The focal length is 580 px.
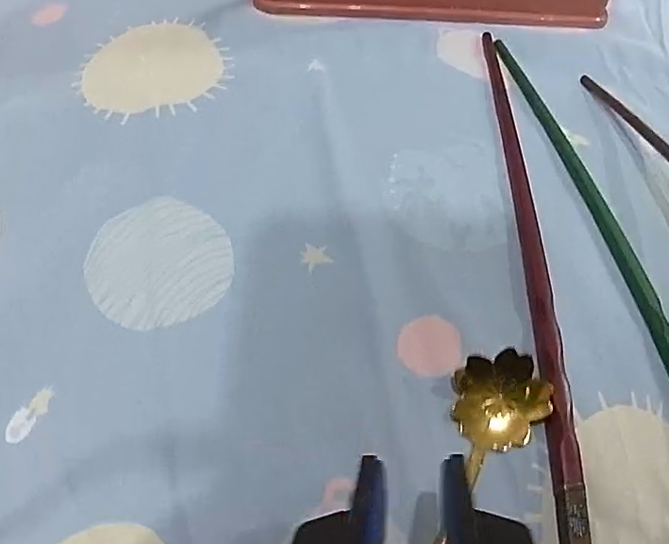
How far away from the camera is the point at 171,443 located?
0.482 feet

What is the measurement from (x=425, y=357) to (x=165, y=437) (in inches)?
3.01

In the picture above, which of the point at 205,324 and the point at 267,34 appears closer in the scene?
the point at 205,324

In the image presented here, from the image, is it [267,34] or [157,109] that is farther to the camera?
[267,34]

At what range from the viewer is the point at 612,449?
14.9 cm

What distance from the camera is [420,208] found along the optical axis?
0.19m

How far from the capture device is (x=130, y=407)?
0.15 meters

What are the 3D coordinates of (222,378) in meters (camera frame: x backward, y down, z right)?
(-0.158, 0.029, -0.032)

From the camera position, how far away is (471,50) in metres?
0.24

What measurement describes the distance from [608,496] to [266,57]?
0.682ft

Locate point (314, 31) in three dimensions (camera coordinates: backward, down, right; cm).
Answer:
(-24.5, -10.7, -1.1)

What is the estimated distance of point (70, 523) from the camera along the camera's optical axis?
133 millimetres

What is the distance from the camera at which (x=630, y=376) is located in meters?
0.16

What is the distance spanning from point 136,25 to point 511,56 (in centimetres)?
17.2

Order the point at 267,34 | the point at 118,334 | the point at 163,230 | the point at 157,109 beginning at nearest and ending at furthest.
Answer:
the point at 118,334 < the point at 163,230 < the point at 157,109 < the point at 267,34

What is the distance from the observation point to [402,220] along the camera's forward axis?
0.622 feet

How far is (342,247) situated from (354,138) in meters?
0.05

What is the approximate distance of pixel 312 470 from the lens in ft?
0.48

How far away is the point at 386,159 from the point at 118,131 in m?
0.10

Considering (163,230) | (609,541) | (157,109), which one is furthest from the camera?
(157,109)

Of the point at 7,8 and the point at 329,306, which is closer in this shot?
the point at 329,306

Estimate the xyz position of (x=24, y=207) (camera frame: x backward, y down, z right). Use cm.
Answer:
(-18.6, -2.5, -11.1)

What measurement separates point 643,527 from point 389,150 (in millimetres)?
151
